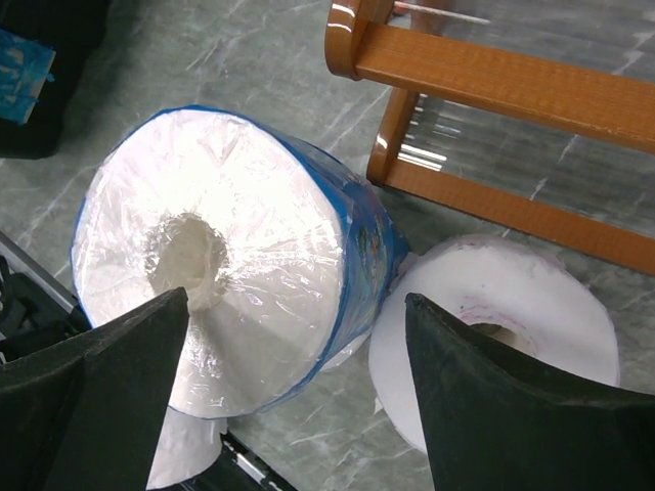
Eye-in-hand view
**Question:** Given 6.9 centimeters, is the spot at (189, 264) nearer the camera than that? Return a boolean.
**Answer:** False

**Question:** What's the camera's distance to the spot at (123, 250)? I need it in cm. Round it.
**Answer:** 16 centimeters

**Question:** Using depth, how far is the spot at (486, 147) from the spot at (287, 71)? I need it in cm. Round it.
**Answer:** 16 centimeters

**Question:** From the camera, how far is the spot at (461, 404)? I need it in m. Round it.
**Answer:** 0.09 meters

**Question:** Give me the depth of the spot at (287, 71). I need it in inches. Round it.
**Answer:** 14 inches

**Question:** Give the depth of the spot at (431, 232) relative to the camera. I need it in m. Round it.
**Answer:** 0.33 meters

